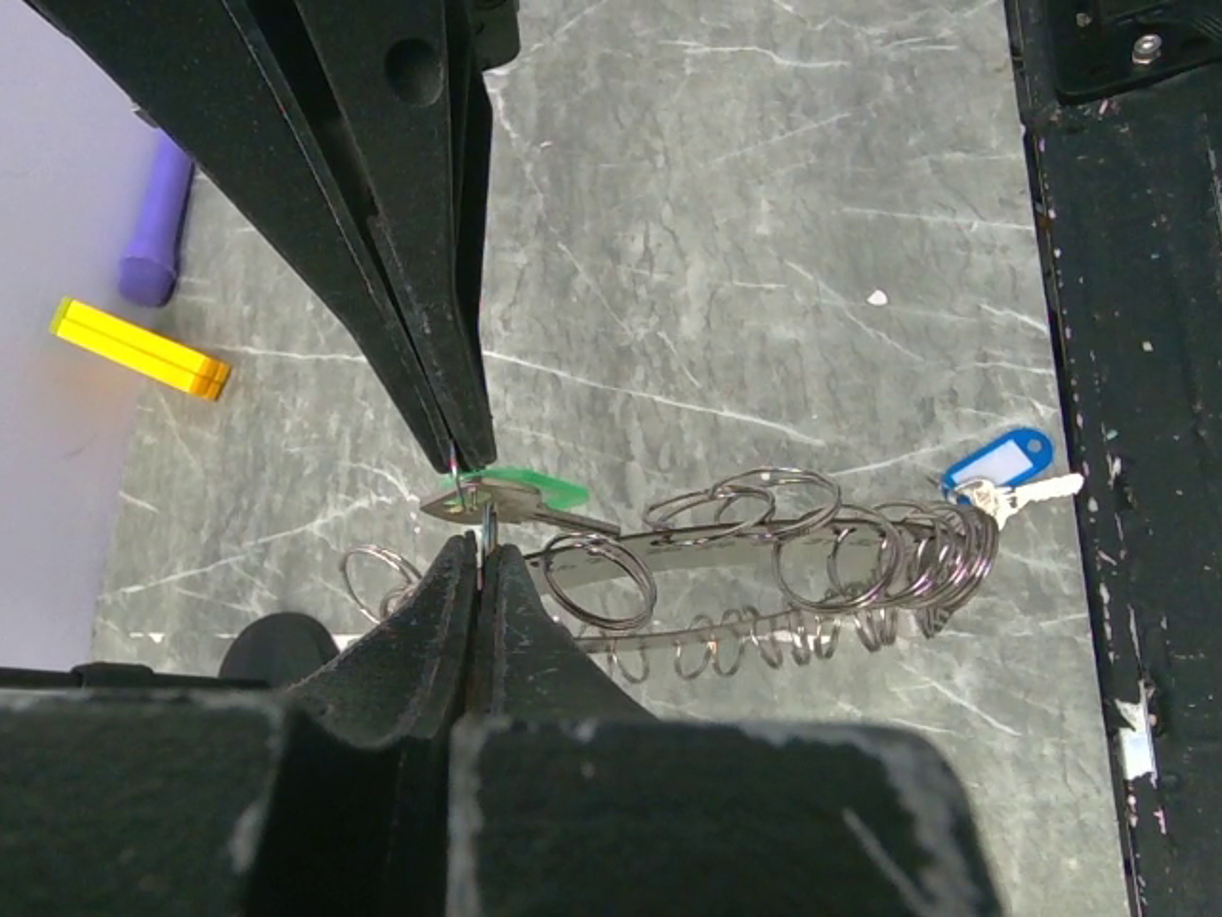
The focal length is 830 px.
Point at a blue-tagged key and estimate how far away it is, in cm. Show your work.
Pixel: (999, 465)
Endpoints: (944, 493), (1051, 440)
Size in the image = √((1051 − 944)² + (493 − 440)²) = 119 px
Real size ≈ 5.0 cm
Depth = focal length × real size ÷ size in the image = 830 × 5.0 ÷ 119 = 34.9 cm
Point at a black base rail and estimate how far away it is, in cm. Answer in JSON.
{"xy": [1129, 383], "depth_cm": 35.4}
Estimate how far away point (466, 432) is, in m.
0.159
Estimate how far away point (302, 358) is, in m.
0.648
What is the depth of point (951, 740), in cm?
35.4
